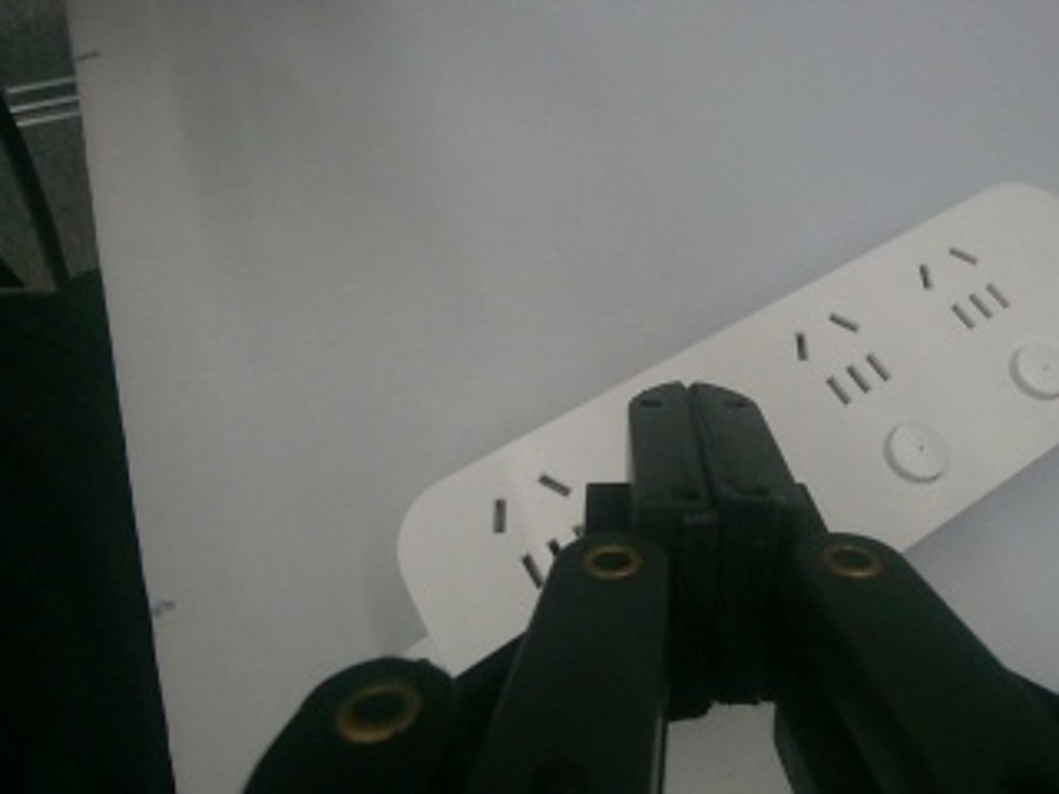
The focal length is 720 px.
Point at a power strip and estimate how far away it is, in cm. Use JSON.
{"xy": [928, 368], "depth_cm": 17.8}
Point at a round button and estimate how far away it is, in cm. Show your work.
Pixel: (918, 454)
Edges: (888, 453), (948, 453)
Apparent span = 948 − 888 = 60 px
Actual span ≈ 1.4 cm
Distance = focal length × actual span ÷ apparent span = 720 × 1.4 ÷ 60 = 16.8 cm
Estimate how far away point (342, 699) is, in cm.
5.6
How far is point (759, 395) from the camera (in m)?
0.17
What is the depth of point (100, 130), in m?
0.23
